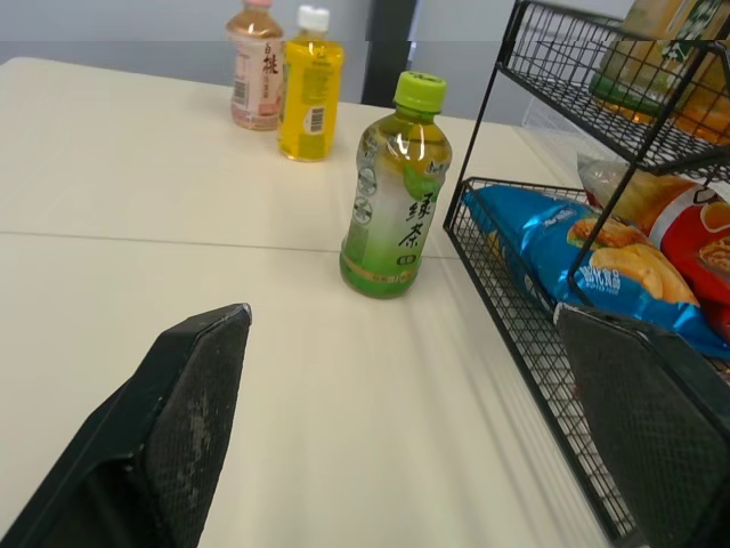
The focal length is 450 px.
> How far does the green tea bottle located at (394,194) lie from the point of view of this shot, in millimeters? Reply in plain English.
Looking through the camera, the green tea bottle located at (394,194) is about 286 millimeters away.
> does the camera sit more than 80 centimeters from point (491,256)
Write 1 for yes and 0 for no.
0
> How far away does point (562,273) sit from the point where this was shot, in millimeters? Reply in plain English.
Point (562,273) lies at roughly 274 millimeters from the camera.
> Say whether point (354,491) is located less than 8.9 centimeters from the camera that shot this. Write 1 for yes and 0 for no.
0
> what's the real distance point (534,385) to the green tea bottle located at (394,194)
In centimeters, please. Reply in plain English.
The estimated distance from the green tea bottle located at (394,194) to point (534,385) is 15.6 centimeters.
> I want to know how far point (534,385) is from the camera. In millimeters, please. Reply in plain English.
The distance between the lens and point (534,385) is 298 millimeters.
